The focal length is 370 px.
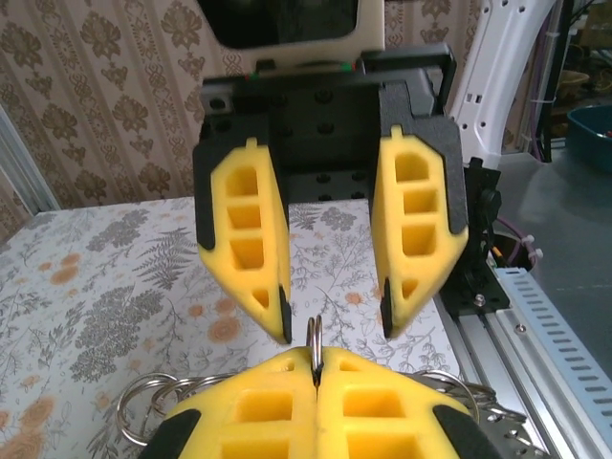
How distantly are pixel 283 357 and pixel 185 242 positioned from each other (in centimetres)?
55.8

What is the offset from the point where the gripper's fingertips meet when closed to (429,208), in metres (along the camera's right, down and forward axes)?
(0.038, -0.041, 0.028)

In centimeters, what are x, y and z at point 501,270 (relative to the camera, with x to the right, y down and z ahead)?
(24.8, 5.2, 47.8)

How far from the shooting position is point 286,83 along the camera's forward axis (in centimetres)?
13.4

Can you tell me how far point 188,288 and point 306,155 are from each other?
0.409m

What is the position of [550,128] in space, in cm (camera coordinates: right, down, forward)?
(45.7, -19.2, 69.9)

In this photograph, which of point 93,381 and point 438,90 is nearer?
point 438,90

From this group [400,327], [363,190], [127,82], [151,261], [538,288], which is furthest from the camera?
[127,82]

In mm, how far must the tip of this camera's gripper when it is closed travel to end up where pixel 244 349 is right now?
349

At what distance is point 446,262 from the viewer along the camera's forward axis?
11.3cm

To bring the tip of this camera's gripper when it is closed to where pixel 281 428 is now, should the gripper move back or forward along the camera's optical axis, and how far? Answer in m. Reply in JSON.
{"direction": "back", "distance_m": 0.035}

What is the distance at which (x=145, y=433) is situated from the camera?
351 mm

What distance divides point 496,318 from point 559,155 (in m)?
0.460

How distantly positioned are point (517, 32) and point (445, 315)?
0.988 feet

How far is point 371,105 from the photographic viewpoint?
13.6 cm

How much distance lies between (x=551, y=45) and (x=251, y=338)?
2.216 ft

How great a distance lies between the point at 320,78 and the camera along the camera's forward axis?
133 millimetres

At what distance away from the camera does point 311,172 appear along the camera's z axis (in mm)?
164

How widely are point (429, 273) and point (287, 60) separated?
92 mm

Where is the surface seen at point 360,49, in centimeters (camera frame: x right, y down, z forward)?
(1.9, -6.5, 13.3)

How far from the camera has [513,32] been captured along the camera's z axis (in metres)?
0.355

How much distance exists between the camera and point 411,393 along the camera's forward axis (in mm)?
67

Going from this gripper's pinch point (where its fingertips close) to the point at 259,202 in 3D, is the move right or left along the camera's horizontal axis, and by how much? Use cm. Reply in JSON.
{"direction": "left", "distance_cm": 1.8}

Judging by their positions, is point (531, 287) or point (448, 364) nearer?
point (448, 364)

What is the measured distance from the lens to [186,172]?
0.769 metres

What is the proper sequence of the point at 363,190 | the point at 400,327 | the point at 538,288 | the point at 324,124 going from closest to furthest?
the point at 400,327 < the point at 324,124 < the point at 363,190 < the point at 538,288

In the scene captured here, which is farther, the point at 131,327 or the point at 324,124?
the point at 131,327
